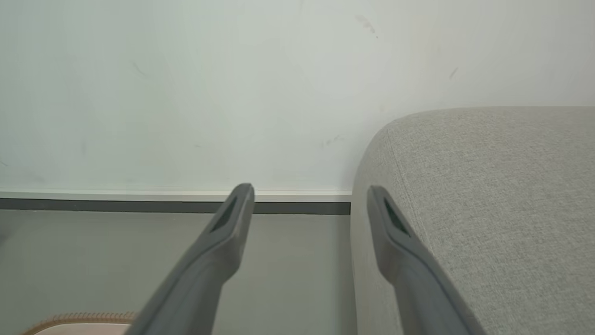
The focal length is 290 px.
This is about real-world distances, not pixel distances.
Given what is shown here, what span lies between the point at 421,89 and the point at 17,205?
1.08 metres

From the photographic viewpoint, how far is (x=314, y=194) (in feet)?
2.25

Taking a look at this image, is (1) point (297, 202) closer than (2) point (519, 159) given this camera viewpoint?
No

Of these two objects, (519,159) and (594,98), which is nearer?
(519,159)

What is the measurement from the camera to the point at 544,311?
0.16 meters

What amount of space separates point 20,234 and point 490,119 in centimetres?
106.2

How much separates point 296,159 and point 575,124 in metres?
0.47

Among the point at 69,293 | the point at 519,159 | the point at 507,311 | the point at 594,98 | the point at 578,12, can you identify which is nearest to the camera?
the point at 507,311

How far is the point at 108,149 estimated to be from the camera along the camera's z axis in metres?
0.68

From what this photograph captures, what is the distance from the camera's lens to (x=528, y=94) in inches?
19.88

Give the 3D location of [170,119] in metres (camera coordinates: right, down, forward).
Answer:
(-0.268, -0.101, 0.616)

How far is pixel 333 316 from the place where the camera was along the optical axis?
512 millimetres

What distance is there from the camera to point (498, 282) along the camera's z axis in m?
0.18

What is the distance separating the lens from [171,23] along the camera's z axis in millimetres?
507

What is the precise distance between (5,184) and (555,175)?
1155 millimetres

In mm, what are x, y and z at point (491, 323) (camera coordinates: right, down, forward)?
(119, 96, 163)

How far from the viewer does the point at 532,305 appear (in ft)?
0.53

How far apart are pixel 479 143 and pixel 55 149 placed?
2.846ft

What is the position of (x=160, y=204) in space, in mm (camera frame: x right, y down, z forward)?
(-358, 95, 755)

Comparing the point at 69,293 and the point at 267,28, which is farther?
the point at 69,293

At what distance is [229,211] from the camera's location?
95 millimetres

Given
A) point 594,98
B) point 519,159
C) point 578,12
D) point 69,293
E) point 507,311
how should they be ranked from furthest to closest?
point 69,293, point 594,98, point 578,12, point 519,159, point 507,311

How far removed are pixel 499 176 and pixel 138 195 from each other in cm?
77.0
